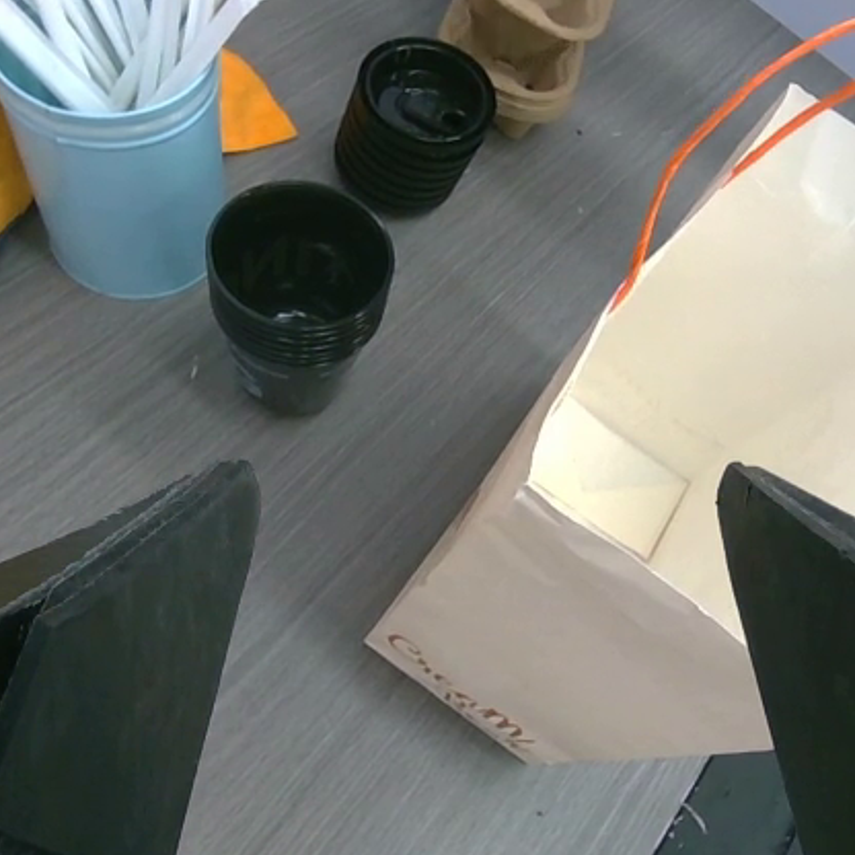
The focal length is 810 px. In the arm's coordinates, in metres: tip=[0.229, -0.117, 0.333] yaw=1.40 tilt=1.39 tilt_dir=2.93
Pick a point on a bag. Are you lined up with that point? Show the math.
Bag: at (810, 333)
Spot straight below the gripper: (346, 703)
Gap right in the image ~ 0.191 m
Gap up in the image ~ 0.146 m
Image right, in the arm's axes = (cos(yaw), sin(yaw)) = (cos(1.40), sin(1.40)) = (0.170, 0.985)
Image up, in the arm's axes = (-sin(yaw), cos(yaw)) = (-0.985, 0.170)
Move = gap right * image right + gap up * image up = 0.191 * (0.170, 0.985) + 0.146 * (-0.985, 0.170) = (-0.111, 0.213) m
New position = tip + move = (0.229, -0.117) + (-0.111, 0.213) = (0.118, 0.096) m
Distance to move = sqrt((-0.111)**2 + 0.213**2) = 0.240 m
Lined up (within 0.02 m)? 0.240 >= 0.02, so no
